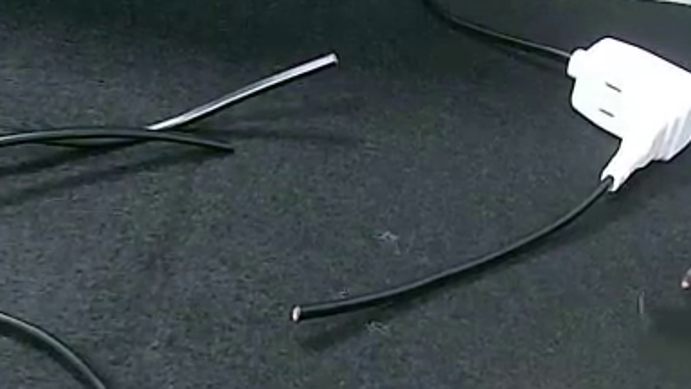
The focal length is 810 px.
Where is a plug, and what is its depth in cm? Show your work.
Position in the image: (645, 99)
Edges: (614, 39), (669, 159)
Apparent size = √((669 − 614)² + (159 − 39)²) = 132 px
Real size ≈ 5.2 cm
Depth = focal length × real size ÷ apparent size = 810 × 5.2 ÷ 132 = 31.9 cm
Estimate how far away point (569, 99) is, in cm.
33.4
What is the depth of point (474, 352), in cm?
24.0
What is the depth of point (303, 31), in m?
0.34
